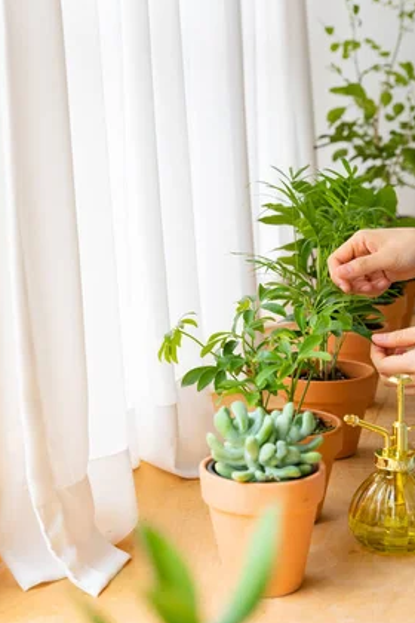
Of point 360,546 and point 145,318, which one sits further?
point 145,318

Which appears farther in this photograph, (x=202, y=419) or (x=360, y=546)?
(x=202, y=419)

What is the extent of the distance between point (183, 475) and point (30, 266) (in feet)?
1.82

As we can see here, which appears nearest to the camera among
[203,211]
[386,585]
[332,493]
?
[386,585]

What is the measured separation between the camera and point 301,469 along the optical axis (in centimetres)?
108

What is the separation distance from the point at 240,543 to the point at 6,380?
323 millimetres

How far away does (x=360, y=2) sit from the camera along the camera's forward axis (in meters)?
2.98

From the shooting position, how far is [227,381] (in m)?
1.21

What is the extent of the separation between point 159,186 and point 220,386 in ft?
1.28

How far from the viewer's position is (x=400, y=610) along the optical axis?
106cm

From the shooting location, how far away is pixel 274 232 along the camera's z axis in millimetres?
2334

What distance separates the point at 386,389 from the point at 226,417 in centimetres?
91

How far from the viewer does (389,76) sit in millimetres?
2839

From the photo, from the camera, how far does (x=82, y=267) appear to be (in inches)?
49.2

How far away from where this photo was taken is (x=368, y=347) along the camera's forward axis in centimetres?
178

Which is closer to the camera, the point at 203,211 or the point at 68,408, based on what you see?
the point at 68,408

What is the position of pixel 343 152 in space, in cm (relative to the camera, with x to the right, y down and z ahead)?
(34, -39, 244)

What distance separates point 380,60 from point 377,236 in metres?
1.72

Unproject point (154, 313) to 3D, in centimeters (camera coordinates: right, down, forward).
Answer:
(-8, 0, 146)

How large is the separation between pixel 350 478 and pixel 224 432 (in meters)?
0.40

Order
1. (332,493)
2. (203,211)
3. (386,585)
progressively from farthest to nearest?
(203,211), (332,493), (386,585)

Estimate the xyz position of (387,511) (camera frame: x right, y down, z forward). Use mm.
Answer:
(216, 239, 1199)

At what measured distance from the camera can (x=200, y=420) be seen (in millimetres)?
1589
